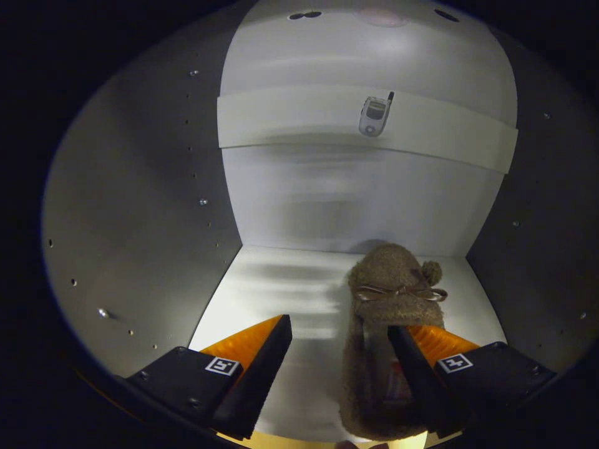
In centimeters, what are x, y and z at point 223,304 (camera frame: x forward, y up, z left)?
(21.5, -10.4, 9.5)

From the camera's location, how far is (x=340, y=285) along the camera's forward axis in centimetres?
22.8

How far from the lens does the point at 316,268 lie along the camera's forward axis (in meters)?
0.26

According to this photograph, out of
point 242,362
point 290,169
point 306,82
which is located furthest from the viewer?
point 290,169

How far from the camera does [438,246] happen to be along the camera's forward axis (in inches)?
9.18

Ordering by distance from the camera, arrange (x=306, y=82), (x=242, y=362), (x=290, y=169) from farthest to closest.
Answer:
(x=290, y=169)
(x=306, y=82)
(x=242, y=362)

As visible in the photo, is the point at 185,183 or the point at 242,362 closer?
the point at 242,362

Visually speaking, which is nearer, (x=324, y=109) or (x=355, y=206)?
(x=324, y=109)

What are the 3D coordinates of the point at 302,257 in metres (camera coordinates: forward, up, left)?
(0.275, -0.051, -0.003)

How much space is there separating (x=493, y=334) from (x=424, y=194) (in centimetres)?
21.7

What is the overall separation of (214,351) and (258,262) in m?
0.19

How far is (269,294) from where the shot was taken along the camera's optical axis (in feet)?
0.74

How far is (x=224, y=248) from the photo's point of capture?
0.843 feet

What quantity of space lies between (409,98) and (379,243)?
20.4 cm

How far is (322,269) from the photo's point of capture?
25.2 centimetres

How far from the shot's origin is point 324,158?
0.20 m

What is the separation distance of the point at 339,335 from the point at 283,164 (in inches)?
8.31

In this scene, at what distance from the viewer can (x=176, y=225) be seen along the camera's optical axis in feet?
0.55

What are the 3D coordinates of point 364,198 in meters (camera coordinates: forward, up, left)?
(0.218, 0.034, -0.071)

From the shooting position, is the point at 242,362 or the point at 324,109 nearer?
the point at 242,362

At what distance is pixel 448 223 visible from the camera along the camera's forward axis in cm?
20.9

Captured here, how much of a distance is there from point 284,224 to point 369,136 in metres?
0.16

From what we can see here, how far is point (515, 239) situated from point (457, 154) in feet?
0.44
